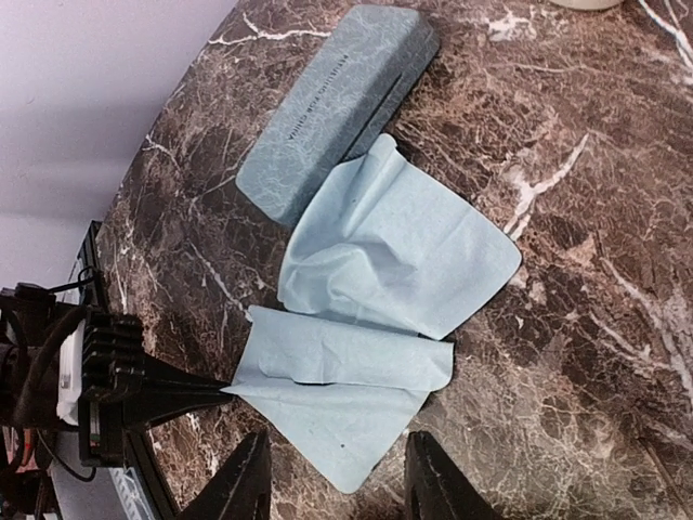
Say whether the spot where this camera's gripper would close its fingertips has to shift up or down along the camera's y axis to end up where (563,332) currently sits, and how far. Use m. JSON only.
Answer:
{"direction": "up", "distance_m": 0.020}

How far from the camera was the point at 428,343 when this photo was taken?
0.570 feet

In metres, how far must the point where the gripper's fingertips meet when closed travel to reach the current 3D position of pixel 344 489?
0.123

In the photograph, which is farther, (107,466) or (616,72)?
(107,466)

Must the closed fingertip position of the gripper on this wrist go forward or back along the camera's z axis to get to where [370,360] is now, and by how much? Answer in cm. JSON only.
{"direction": "forward", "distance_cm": 9.6}

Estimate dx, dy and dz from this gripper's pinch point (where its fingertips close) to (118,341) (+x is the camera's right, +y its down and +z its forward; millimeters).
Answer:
(-90, -18, 40)

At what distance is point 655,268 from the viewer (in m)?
0.123

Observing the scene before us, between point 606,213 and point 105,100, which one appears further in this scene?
point 105,100

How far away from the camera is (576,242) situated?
14.8cm

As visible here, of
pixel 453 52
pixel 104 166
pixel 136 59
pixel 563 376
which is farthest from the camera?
pixel 104 166

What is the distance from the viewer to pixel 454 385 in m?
0.168

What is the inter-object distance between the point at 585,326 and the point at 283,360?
0.171 metres

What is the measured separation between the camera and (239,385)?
236 mm

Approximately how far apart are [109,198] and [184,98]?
0.783ft

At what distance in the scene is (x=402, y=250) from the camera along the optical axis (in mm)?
200

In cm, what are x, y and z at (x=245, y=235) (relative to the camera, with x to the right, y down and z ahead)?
(-7.1, -1.9, 28.1)

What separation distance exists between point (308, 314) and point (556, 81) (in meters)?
0.200

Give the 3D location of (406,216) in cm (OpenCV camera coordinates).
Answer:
(3.9, -2.5, 20.3)

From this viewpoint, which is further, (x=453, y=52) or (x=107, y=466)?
(x=453, y=52)

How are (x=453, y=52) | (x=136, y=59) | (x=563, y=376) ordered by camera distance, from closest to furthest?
(x=563, y=376), (x=453, y=52), (x=136, y=59)

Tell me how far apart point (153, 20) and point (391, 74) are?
1.329ft

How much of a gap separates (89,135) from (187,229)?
29.7 centimetres

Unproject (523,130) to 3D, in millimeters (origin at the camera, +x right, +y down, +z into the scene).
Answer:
(100, -69, 173)

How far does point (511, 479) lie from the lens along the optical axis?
14.0cm

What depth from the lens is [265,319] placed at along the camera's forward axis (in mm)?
239

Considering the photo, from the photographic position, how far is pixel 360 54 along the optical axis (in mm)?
205

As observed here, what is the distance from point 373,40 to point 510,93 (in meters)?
0.089
